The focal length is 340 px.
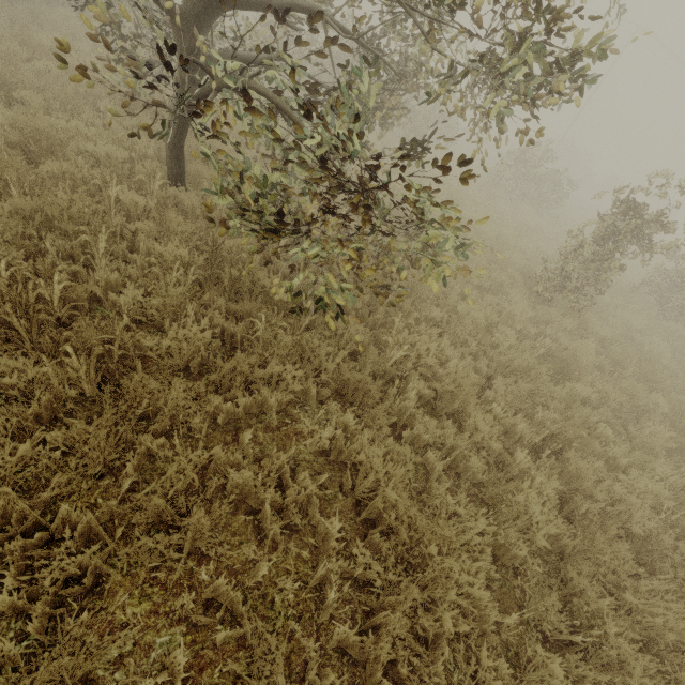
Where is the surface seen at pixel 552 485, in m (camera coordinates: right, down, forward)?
(2.42, 1.64, 3.94)

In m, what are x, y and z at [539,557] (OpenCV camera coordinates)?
(2.10, 2.28, 3.64)

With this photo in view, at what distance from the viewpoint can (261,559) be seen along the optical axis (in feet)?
8.93

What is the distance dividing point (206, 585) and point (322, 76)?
19.7m

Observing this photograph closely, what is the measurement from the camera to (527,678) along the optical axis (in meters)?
2.67

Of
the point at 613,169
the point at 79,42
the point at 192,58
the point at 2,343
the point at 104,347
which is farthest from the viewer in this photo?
the point at 613,169

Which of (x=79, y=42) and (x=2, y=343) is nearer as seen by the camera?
(x=2, y=343)

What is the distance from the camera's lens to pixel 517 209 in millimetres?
14359

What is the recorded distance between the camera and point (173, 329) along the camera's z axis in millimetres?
3428

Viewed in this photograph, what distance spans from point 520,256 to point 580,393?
487 centimetres

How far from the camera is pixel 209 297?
164 inches

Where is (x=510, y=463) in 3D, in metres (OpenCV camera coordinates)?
(2.10, 1.52, 4.29)

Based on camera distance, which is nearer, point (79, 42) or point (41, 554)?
point (41, 554)

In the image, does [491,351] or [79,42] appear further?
[79,42]

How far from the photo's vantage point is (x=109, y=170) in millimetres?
4621

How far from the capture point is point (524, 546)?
10.7ft

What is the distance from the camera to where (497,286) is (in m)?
8.40

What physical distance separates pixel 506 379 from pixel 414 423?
2.10m

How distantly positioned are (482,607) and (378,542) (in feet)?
3.24

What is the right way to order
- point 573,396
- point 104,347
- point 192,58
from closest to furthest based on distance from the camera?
1. point 104,347
2. point 192,58
3. point 573,396

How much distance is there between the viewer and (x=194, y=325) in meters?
3.31

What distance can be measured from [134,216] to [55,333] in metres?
2.48

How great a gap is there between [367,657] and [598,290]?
8633mm
